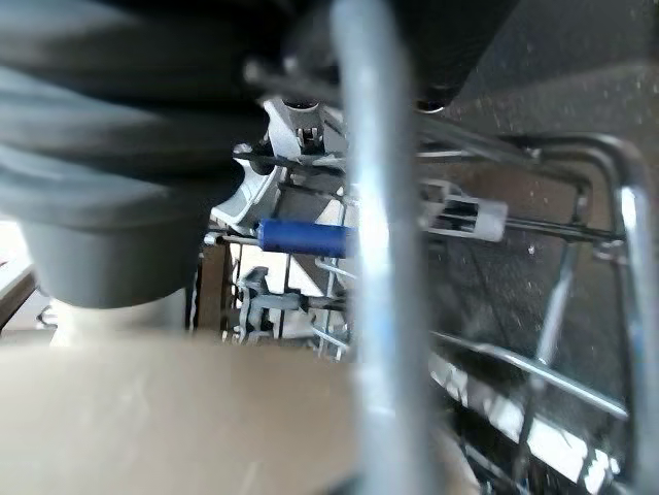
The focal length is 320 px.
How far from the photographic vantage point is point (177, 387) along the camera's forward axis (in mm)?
86

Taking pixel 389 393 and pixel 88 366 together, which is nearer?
pixel 389 393

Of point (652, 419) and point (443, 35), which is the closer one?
point (443, 35)

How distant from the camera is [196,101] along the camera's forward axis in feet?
0.193

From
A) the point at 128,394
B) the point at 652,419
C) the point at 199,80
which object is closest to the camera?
the point at 199,80

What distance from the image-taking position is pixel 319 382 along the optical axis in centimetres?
9.7

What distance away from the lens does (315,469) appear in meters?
0.075

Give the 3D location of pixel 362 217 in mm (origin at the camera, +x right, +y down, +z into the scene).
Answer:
(9, -9, 62)

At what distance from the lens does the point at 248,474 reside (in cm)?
7.1

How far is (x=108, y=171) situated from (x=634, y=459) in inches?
7.62

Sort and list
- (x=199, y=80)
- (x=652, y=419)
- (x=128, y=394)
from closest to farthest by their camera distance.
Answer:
(x=199, y=80) < (x=128, y=394) < (x=652, y=419)

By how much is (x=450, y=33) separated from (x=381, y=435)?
3.00 inches

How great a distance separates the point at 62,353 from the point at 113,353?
1.2 centimetres

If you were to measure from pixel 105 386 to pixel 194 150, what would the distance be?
0.064 m

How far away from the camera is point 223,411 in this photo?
0.083 meters

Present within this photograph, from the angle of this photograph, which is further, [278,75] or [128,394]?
[128,394]

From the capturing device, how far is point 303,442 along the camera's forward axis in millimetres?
79

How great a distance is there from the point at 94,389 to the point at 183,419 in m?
0.024

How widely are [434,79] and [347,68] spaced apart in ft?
0.098

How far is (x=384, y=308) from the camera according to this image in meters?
0.059

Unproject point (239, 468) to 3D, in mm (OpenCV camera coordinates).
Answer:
(-16, 45, 72)

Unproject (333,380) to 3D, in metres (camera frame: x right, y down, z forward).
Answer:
(0.006, 0.035, 0.098)

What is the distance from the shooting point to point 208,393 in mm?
86
